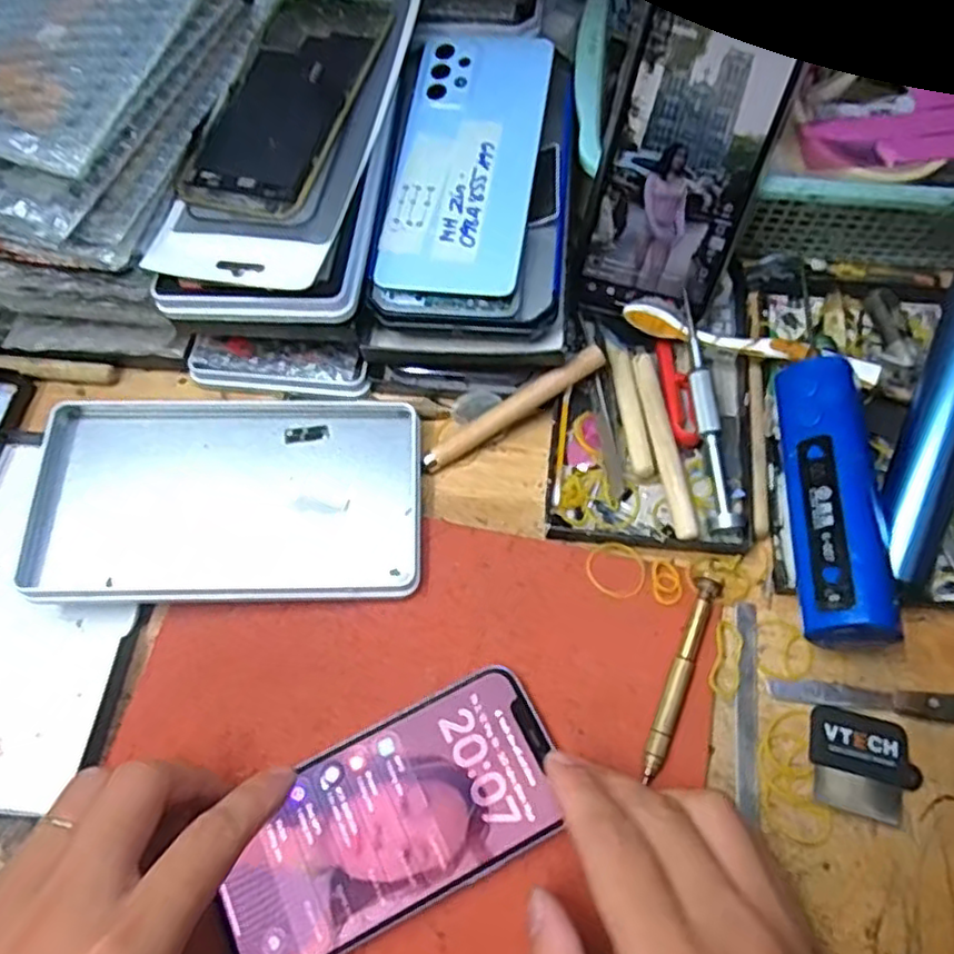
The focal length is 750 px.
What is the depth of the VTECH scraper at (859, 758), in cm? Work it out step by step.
Edge pixels: (865, 714), (865, 818)
True span across the view ≈ 4.4 cm
Span in pixels = 818 − 714 = 104 px
Depth = focal length × true span ÷ span in pixels = 750 × 4.4 ÷ 104 = 31.7 cm
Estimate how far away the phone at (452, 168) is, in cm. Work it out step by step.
Edge pixels: (486, 36), (442, 294)
True span across the view ≈ 13.4 cm
Span in pixels = √((486 − 442)² + (294 − 36)²) = 262 px
Depth = focal length × true span ÷ span in pixels = 750 × 13.4 ÷ 262 = 38.4 cm
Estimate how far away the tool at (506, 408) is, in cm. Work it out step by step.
Edge pixels: (422, 469), (602, 351)
True span across the view ≈ 10.9 cm
Span in pixels = √((602 − 422)² + (469 − 351)²) = 215 px
Depth = focal length × true span ÷ span in pixels = 750 × 10.9 ÷ 215 = 38.0 cm
